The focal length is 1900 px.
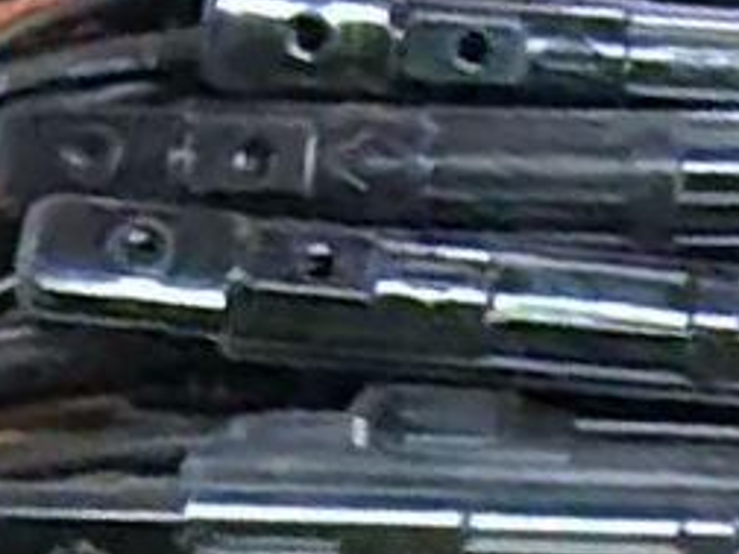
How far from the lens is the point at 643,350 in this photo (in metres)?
0.386

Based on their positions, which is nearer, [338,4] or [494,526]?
[494,526]

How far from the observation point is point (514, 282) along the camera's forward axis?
0.383m

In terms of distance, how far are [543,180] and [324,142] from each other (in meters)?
0.046

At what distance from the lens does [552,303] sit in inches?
15.05

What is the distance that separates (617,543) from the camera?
0.357 meters

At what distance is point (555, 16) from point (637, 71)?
2.3cm

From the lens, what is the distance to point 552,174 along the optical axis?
393mm

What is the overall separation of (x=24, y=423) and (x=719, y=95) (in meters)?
0.172

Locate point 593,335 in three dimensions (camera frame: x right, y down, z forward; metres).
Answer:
(0.046, 0.012, 0.384)

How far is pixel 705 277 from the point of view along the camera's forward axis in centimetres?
38.7

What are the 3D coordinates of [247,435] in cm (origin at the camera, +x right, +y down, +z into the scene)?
(-2.3, 3.0, 36.8)

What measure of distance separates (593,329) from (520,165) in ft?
0.126

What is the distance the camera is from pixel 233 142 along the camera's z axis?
1.322ft

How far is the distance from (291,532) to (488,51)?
119 mm

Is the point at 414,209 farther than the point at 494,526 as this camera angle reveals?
Yes

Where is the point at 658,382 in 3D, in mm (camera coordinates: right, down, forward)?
(59, 22, 387)

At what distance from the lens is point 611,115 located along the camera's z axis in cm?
40.0

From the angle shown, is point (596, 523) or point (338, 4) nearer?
point (596, 523)

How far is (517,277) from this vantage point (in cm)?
38.3

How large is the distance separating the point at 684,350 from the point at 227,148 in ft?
0.344
